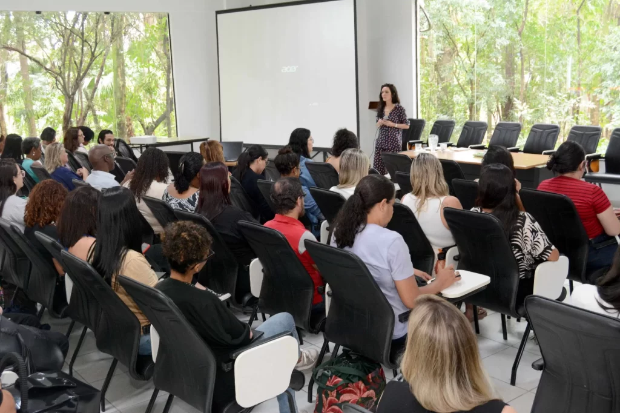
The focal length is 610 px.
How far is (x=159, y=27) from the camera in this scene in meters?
11.8

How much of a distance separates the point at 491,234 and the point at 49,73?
9.99 m

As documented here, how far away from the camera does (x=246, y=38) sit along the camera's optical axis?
11.3 m

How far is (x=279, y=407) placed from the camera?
296 centimetres

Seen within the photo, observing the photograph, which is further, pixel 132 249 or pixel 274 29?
pixel 274 29

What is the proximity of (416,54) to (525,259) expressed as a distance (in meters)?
7.38

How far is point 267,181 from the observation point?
4992 millimetres

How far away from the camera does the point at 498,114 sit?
9.50 meters

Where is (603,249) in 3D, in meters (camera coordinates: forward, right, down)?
(4.06, 1.94, 0.28)

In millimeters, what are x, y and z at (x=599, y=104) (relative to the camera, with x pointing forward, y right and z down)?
(8359, 3933, -1388)

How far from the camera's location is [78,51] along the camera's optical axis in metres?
11.3

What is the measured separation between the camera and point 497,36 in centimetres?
923

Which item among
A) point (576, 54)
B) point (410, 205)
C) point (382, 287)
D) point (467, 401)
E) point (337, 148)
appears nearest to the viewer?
point (467, 401)

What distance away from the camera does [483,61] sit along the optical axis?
949cm

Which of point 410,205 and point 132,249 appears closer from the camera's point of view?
point 132,249

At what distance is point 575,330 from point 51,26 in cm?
1104

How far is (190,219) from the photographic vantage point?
3875 millimetres

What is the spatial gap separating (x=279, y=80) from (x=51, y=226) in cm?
749

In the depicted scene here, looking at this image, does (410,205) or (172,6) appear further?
(172,6)

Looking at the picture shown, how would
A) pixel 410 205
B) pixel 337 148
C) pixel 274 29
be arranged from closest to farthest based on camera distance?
pixel 410 205
pixel 337 148
pixel 274 29

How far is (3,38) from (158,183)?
7.32m

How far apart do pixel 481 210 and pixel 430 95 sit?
696cm

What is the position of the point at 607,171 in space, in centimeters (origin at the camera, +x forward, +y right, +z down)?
(748, 362, -42)
